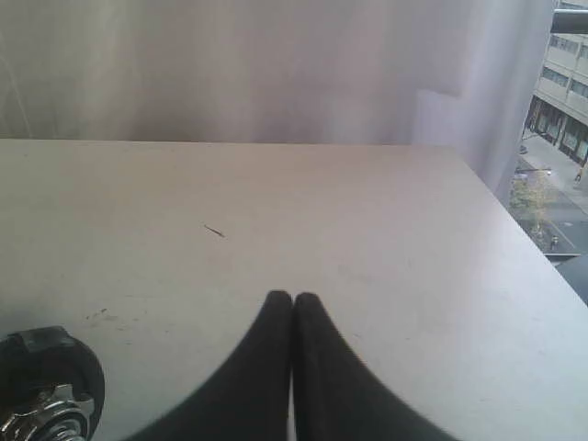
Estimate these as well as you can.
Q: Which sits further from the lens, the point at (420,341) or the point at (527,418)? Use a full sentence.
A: Comparing the point at (527,418) with the point at (420,341), the object at greater depth is the point at (420,341).
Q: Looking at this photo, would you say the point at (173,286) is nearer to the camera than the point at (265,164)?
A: Yes
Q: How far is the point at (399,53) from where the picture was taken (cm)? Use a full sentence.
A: The estimated depth of the point at (399,53) from the camera is 68.5 cm.
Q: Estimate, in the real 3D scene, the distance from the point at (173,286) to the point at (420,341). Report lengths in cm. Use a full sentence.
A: In the real scene, the point at (173,286) and the point at (420,341) are separated by 22.0 cm, point to point.
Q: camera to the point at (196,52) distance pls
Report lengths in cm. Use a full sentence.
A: The distance from the camera to the point at (196,52) is 69.8 cm.
